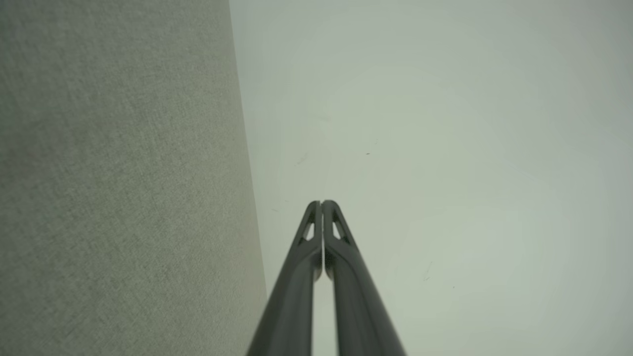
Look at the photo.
Of the surface at (400, 241) and the surface at (154, 226), the more remote from the camera is the surface at (400, 241).
Of the surface at (252, 135) and the surface at (165, 342), the more remote from the camera is the surface at (252, 135).
Of the surface at (340, 64) and the surface at (349, 167), the more remote from the camera is the surface at (349, 167).
The camera sees the surface at (398, 289) at a depth of 765 millimeters.
Measured point to point, the surface at (398, 289) and the surface at (340, 64) are 691 millimeters apart.
A straight line from the surface at (252, 135) to the surface at (165, 342) would be 438 millimeters long.
